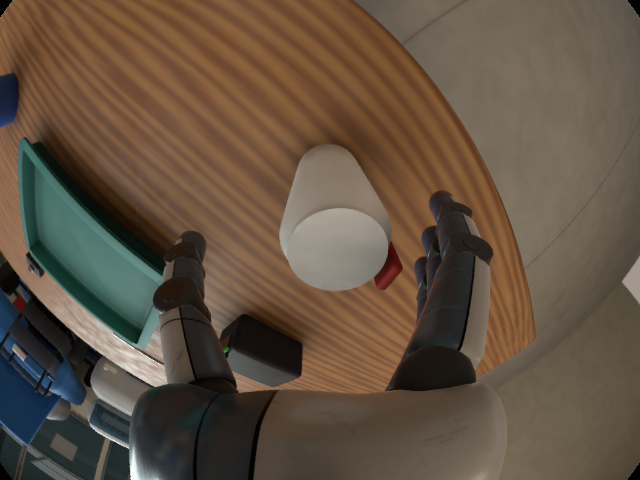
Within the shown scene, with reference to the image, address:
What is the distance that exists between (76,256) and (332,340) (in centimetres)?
37.7

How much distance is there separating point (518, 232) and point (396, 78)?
5.166 ft

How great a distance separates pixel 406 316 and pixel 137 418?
267 mm

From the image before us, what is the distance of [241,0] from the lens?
0.090m

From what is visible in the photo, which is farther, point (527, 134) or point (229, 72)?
point (527, 134)

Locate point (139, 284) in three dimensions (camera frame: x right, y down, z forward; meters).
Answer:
(-0.218, 0.054, 0.222)

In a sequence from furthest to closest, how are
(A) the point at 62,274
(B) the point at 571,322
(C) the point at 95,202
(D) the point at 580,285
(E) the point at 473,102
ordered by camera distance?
(B) the point at 571,322
(D) the point at 580,285
(E) the point at 473,102
(A) the point at 62,274
(C) the point at 95,202

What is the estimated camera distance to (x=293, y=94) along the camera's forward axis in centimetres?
13.1

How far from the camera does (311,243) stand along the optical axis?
0.080m

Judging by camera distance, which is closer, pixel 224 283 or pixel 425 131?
pixel 425 131

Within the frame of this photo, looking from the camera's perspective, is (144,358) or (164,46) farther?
(144,358)

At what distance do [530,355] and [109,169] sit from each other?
15.312 feet

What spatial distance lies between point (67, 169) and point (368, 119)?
308mm

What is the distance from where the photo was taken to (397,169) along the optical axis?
159mm

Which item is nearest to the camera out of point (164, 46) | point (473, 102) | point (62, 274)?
point (164, 46)

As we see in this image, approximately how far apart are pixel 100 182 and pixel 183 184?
0.352 ft

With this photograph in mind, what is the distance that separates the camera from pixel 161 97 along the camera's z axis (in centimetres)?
12.3

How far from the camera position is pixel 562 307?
5.616 feet

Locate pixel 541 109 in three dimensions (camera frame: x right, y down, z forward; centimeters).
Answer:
(117.5, -69.2, 70.5)

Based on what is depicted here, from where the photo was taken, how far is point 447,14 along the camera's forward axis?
1.783ft

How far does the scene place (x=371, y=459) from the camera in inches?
0.79

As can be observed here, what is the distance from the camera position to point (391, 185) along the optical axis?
16.6 cm

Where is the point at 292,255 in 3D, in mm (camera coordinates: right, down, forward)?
(-10, 5, 83)
